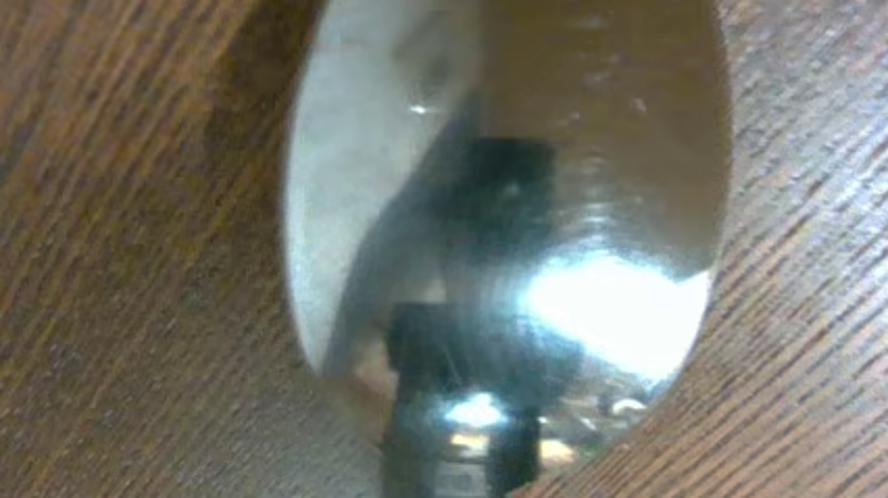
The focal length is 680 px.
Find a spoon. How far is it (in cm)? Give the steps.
Pixel: (509, 182)
Opposite edges: (288, 279), (707, 290)
Apparent size = √((707 - 288)² + (290 - 279)²) = 419 px
Real size ≈ 4.7 cm
Depth = focal length × real size / apparent size = 680 × 4.7 / 419 = 7.6 cm
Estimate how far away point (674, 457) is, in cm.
8.9
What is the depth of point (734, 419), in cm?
8.7
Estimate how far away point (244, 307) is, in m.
0.08
